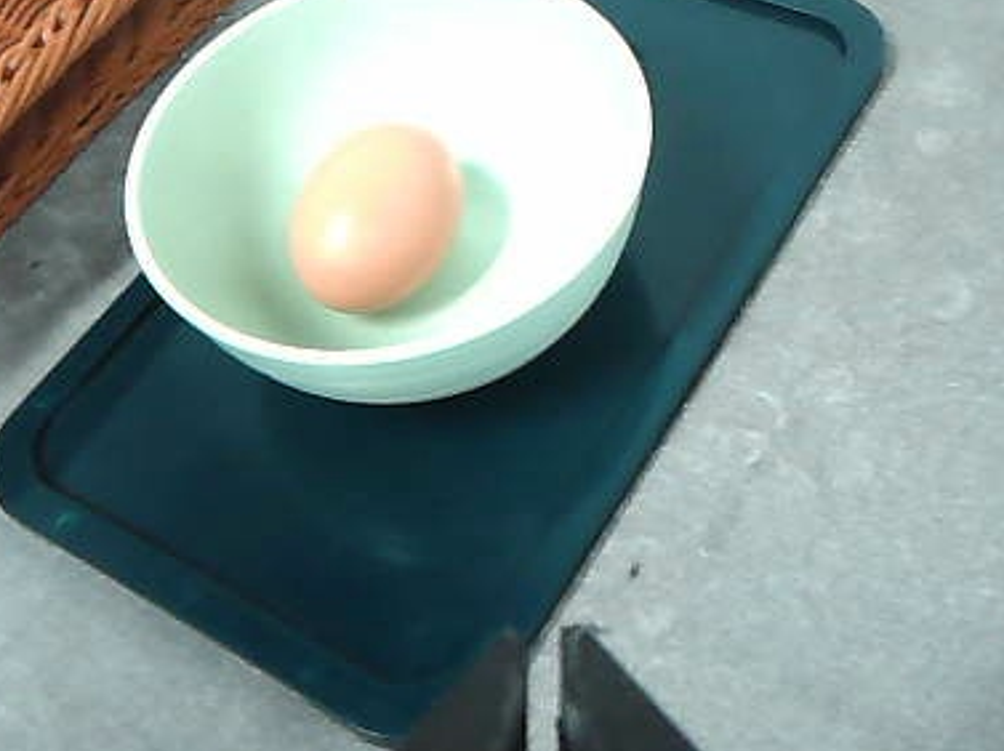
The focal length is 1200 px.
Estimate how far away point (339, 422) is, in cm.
33.3
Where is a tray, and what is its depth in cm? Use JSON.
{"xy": [352, 544], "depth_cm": 31.2}
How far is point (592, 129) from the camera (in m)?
0.321
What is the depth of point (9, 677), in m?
0.307
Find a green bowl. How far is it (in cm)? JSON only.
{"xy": [483, 54], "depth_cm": 33.9}
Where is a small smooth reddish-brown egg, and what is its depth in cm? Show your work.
Position in the image: (376, 211)
Edges: (291, 218), (459, 218)
Span in the image = 459 - 291 = 168 px
Real span ~ 4.6 cm
Distance = focal length * real span / span in the image = 1200 * 4.6 / 168 = 32.9 cm
